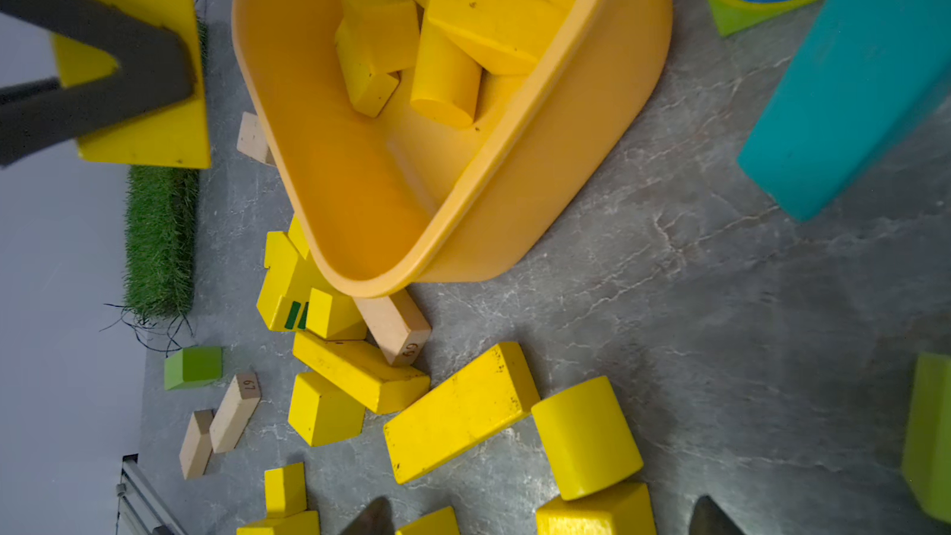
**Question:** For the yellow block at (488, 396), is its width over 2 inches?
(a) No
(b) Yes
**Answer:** a

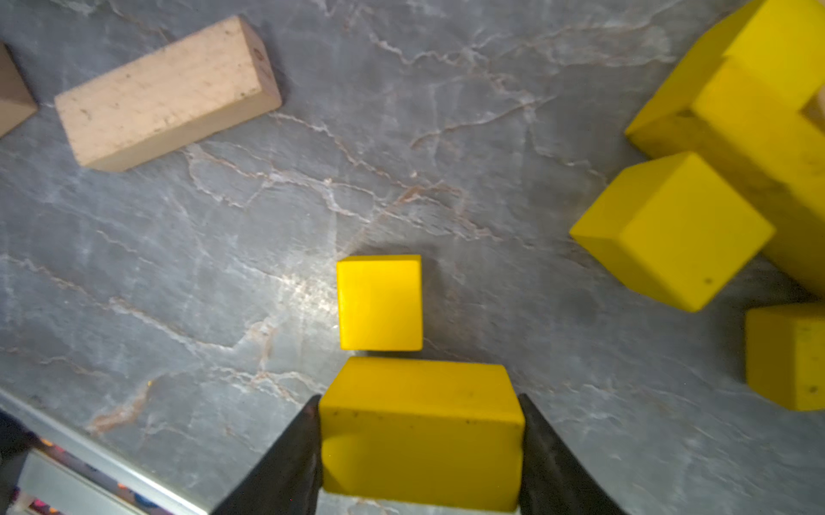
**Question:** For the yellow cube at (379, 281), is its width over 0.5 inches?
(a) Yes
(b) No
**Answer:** a

